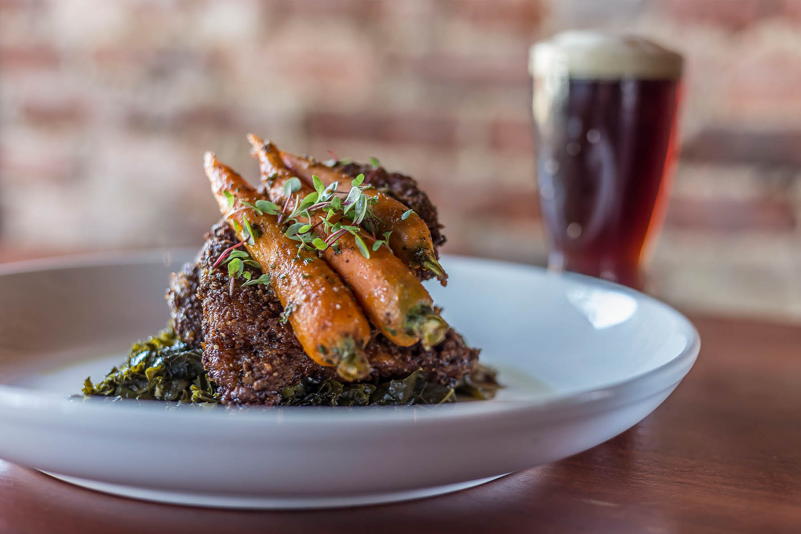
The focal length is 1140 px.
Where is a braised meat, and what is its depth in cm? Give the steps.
Position in the image: (271, 340)
Edges: (172, 309), (456, 381)
Span in the image = √((456 − 172)² + (381 − 309)²) = 293 px
True span ≈ 10.9 cm
Depth = focal length × true span ÷ span in the image = 1140 × 10.9 ÷ 293 = 42.4 cm
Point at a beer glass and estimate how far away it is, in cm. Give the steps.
Position in the image: (604, 149)
Edges: (604, 34), (604, 277)
Span in the image = 277 − 34 = 243 px
True span ≈ 12.8 cm
Depth = focal length × true span ÷ span in the image = 1140 × 12.8 ÷ 243 = 60.0 cm
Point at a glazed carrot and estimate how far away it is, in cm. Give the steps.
Position in the image: (296, 279)
Edges: (205, 155), (367, 374)
Span in the image = √((367 − 205)² + (374 − 155)²) = 272 px
True span ≈ 9.6 cm
Depth = focal length × true span ÷ span in the image = 1140 × 9.6 ÷ 272 = 40.2 cm
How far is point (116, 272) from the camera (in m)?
0.56
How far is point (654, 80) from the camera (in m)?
0.59
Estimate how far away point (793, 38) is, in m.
0.80
